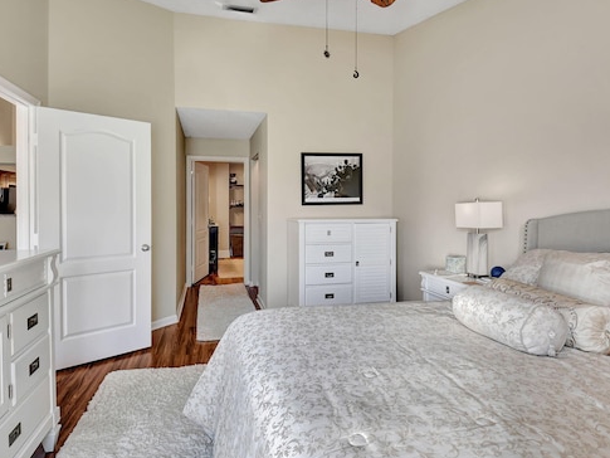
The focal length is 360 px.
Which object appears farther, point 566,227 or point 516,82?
point 516,82

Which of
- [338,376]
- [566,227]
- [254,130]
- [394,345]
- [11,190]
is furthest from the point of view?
[254,130]

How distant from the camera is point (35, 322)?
1.68m

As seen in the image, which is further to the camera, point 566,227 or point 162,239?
point 162,239

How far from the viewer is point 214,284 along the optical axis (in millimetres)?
5771

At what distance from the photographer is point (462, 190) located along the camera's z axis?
3.22 meters

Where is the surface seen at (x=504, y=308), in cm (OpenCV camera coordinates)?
(80, 32, 148)

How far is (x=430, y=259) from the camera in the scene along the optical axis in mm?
3601

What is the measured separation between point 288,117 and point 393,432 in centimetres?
347

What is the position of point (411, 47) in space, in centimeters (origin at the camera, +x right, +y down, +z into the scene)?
(112, -192, 380)

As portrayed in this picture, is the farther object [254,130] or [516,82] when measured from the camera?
[254,130]

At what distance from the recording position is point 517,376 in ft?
3.83

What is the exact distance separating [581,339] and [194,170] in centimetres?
529

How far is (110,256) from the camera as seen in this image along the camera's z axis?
2.96 m

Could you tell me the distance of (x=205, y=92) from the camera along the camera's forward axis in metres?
3.64

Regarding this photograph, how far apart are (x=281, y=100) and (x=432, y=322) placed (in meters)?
2.93

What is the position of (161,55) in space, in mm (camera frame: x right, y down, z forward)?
(-1411, -1699, 3470)

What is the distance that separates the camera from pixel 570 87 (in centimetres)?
234

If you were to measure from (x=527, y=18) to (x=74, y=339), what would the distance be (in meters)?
4.18

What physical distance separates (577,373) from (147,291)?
9.82ft

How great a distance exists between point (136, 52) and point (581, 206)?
12.4 feet

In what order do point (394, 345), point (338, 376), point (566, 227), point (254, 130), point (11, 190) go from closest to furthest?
point (338, 376) → point (394, 345) → point (566, 227) → point (11, 190) → point (254, 130)

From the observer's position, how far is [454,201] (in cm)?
331
